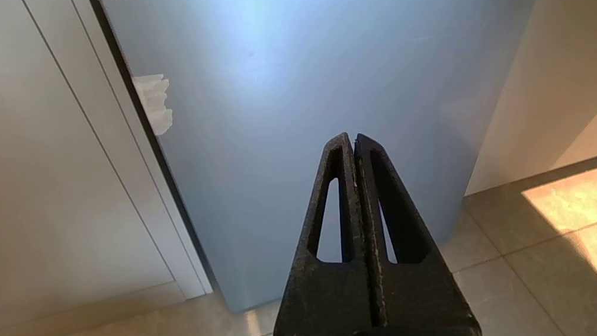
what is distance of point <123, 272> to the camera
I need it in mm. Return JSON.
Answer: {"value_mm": 853}
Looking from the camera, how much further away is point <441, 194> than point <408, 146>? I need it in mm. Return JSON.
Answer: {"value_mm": 143}
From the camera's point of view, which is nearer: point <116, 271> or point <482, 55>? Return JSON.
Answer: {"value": "point <482, 55>"}
